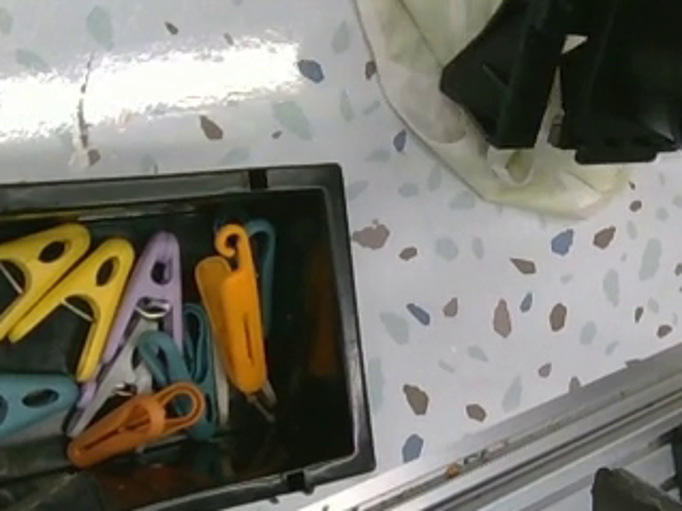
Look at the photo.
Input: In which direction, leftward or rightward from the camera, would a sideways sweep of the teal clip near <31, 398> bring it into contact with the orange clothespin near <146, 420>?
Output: rightward
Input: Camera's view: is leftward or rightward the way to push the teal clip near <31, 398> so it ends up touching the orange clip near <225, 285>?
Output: rightward
